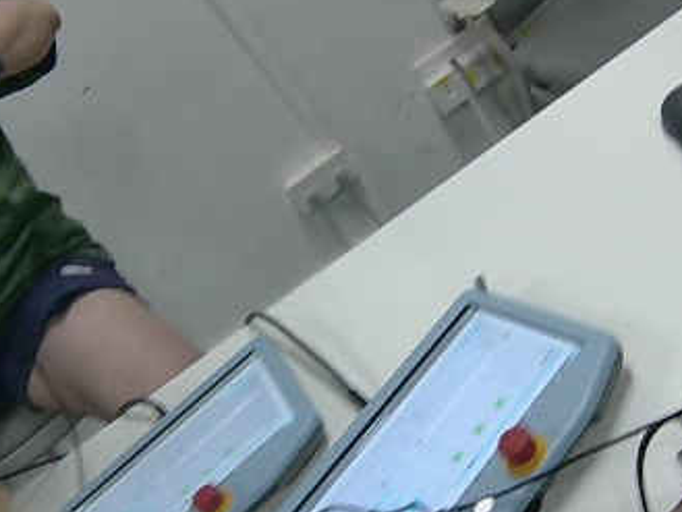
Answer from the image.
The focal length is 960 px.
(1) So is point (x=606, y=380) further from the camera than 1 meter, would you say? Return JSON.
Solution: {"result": false}
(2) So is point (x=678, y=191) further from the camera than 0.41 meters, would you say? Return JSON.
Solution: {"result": true}
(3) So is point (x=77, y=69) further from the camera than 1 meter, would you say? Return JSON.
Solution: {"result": true}
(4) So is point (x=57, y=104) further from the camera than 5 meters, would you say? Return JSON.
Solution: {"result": false}
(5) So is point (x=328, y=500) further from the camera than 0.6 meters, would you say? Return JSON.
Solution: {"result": true}
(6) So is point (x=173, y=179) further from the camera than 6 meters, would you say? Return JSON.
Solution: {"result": false}
